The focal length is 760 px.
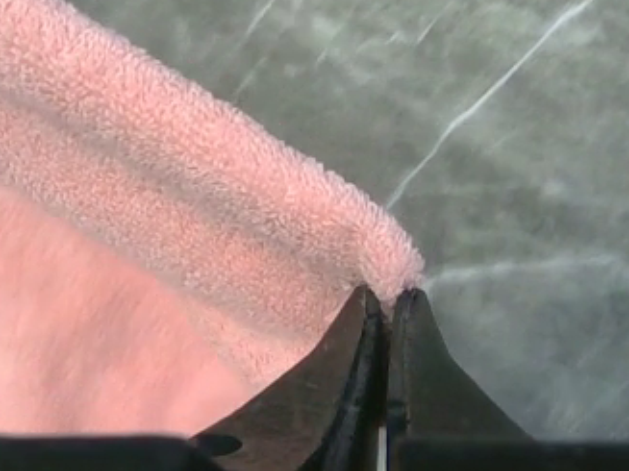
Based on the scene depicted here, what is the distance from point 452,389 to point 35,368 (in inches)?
6.53

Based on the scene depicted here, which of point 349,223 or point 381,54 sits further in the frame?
point 381,54

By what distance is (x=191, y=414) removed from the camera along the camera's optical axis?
21.7 cm

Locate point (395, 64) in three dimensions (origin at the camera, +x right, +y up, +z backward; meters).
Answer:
(0.028, 0.060, -0.264)

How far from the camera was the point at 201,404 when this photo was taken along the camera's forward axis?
0.216 m

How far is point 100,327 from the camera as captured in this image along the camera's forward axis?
0.221 metres

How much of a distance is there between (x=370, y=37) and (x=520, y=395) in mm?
138

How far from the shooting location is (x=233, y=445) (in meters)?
0.077

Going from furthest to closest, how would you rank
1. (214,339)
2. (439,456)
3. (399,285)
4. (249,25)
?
(249,25)
(214,339)
(399,285)
(439,456)

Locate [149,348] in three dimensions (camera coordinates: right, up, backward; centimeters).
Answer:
(-4.5, -3.1, -21.9)

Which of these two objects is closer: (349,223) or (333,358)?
(333,358)

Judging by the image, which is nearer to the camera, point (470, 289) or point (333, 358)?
point (333, 358)

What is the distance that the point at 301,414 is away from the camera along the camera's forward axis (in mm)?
86

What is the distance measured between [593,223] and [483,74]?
0.069 m

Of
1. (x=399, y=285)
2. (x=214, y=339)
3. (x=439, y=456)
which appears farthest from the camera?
(x=214, y=339)

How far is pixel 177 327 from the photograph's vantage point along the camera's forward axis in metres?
0.216

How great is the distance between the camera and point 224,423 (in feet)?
0.282

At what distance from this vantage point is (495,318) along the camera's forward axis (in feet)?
0.870

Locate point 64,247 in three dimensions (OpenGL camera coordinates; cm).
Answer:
(-6.8, -0.3, -21.9)

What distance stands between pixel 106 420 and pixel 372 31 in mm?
151

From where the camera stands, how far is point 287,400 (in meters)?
0.091

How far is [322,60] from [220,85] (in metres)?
0.035
